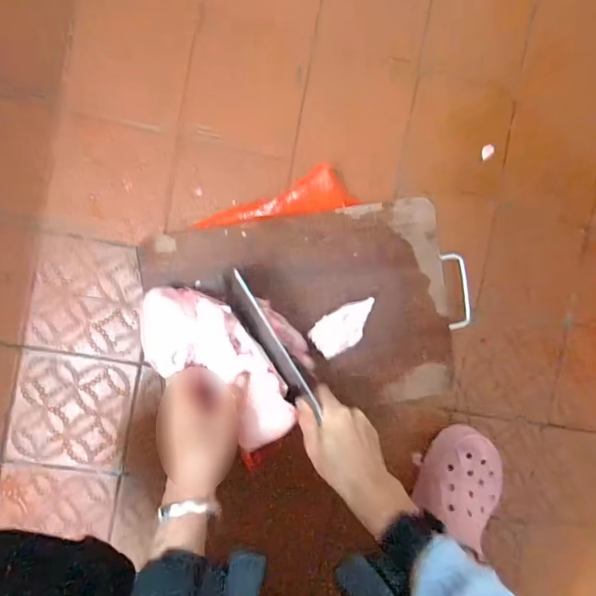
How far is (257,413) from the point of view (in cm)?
42.7

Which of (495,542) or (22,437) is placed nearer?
(22,437)

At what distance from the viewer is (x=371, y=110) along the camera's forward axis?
0.533 m

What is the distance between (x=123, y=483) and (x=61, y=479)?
0.248ft

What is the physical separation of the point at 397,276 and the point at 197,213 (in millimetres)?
269

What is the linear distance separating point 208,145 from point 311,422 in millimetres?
359

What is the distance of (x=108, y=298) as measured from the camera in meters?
0.498

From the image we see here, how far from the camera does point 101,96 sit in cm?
48.2

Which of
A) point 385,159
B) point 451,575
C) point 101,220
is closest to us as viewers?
point 451,575

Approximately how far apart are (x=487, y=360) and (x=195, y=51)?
1.885 feet

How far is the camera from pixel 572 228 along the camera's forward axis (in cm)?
58.6

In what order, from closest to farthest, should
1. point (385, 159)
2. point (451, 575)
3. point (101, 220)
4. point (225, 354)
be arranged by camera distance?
point (451, 575) → point (225, 354) → point (101, 220) → point (385, 159)

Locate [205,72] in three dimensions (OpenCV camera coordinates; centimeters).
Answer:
(-11.6, -28.4, 50.3)

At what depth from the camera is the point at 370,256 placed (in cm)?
50.7

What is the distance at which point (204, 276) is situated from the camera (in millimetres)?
482

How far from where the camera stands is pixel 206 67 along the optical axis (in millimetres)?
505

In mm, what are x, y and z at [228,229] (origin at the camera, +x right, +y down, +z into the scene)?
(-83, -83, 480)

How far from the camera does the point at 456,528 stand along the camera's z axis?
1.583ft

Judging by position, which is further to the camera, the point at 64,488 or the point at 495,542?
the point at 495,542

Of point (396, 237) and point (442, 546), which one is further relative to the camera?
point (396, 237)

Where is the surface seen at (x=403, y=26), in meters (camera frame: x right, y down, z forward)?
(0.143, -0.367, 0.539)

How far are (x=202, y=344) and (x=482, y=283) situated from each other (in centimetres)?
39.8

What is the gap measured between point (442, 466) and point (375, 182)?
0.387 meters
